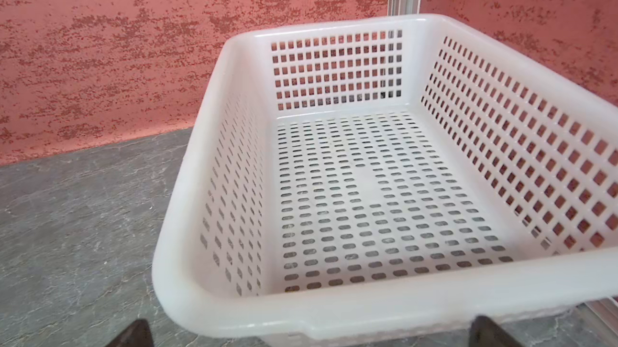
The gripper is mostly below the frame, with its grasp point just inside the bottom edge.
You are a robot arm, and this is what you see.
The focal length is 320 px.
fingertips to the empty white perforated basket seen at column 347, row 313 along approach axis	1.5 centimetres
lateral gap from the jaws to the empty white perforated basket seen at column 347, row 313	1.6 centimetres right
